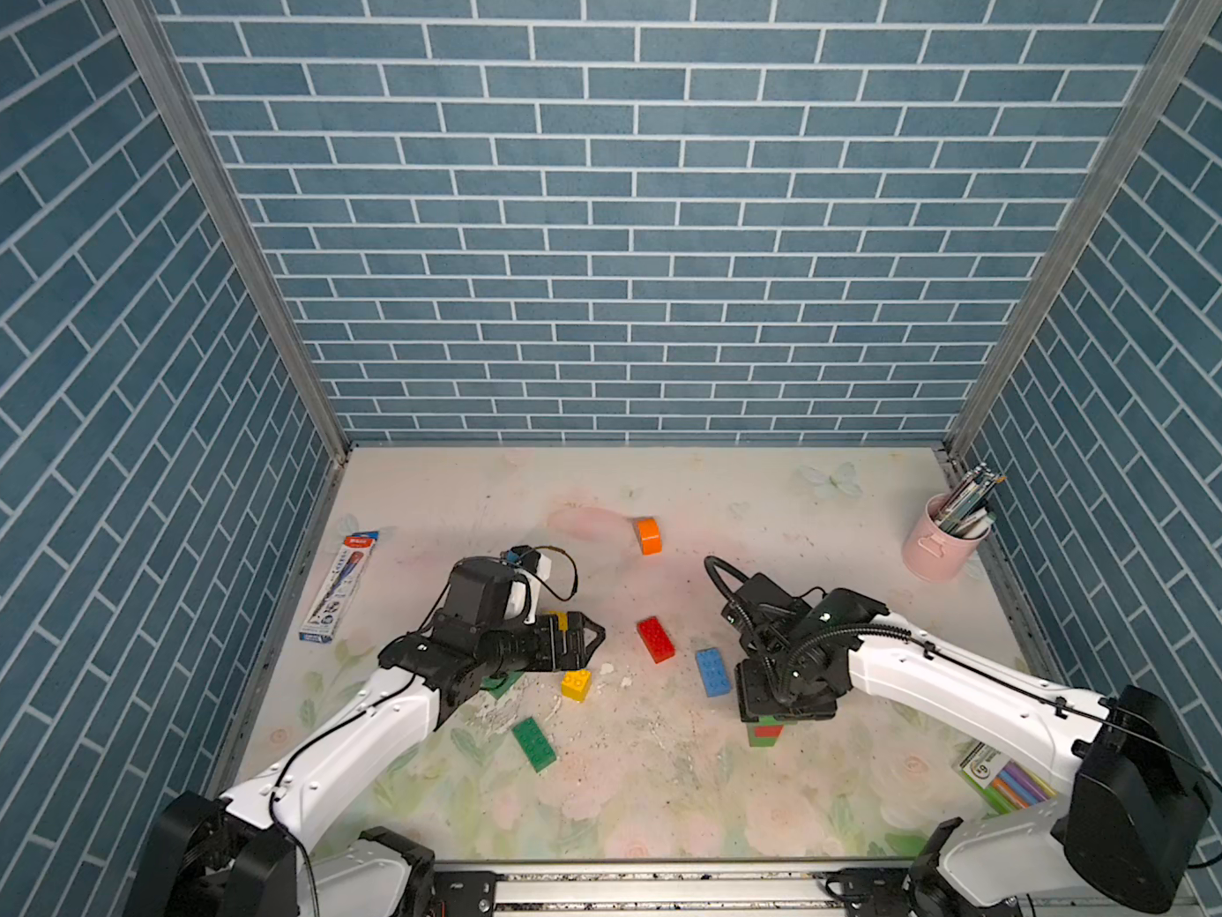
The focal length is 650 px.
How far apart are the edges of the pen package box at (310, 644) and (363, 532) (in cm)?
20.1
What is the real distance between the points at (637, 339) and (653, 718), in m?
0.61
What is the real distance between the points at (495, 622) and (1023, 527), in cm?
89.3
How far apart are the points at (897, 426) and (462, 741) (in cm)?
96.1
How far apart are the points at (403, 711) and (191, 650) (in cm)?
48.4
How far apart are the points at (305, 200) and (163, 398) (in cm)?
33.8
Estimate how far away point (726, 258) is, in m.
0.98
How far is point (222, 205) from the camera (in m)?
0.88
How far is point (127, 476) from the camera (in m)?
0.74
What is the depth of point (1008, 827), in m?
0.58
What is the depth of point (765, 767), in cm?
85.8
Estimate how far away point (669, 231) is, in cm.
94.9
